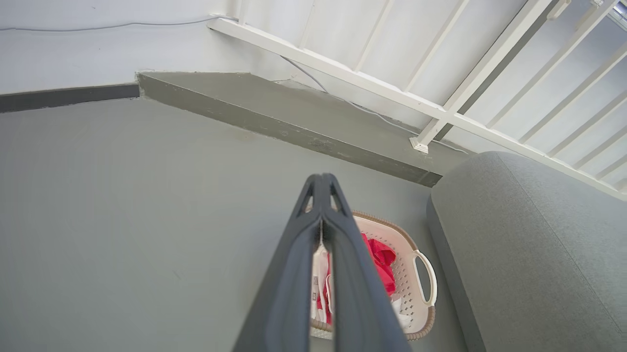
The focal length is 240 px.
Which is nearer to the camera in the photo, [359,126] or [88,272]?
[88,272]

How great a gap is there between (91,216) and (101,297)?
0.164 metres

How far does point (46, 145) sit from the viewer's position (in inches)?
20.22

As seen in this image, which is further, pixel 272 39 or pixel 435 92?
pixel 435 92

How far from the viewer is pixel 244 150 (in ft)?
2.388

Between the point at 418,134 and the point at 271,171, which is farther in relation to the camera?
the point at 418,134

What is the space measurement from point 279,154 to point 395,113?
62.9 centimetres

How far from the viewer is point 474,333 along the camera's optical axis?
1.585 feet

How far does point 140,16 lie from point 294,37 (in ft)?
1.545

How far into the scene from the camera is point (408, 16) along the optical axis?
0.813 meters

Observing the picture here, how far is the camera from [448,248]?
611 millimetres

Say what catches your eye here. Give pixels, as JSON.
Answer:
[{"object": "basket", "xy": [416, 283]}]

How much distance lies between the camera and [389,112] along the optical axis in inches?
43.49

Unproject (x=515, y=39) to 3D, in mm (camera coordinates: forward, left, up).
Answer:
(703, -623, 394)

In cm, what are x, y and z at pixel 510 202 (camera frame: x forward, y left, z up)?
(50.6, -42.9, -7.6)

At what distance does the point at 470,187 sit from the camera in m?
0.601

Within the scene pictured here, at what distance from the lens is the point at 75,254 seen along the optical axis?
40.4 cm

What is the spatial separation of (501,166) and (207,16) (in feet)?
2.897
